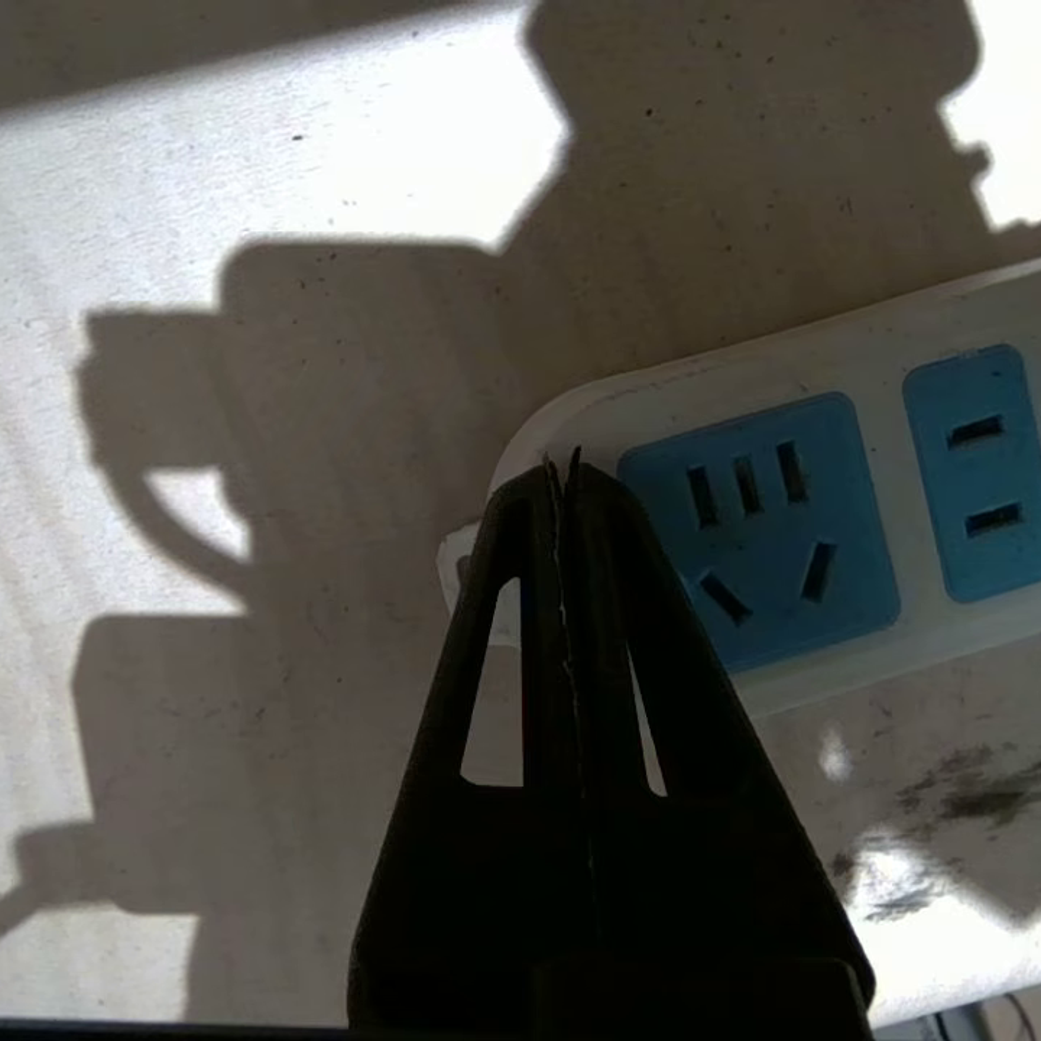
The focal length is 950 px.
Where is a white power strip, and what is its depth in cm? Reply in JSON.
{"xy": [852, 356], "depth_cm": 14.1}
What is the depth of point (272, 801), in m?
0.16
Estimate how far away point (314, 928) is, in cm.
16.8
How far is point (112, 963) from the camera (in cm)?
16.7
